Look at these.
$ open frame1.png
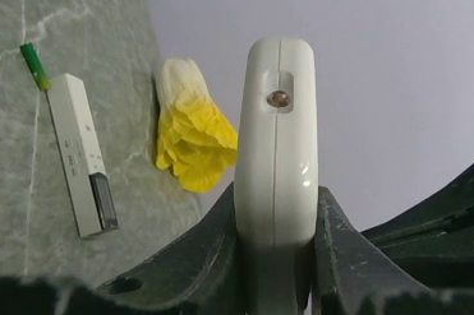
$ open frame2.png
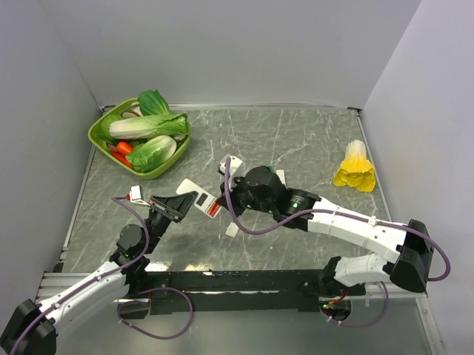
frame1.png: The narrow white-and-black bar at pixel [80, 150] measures 34 millimeters across.
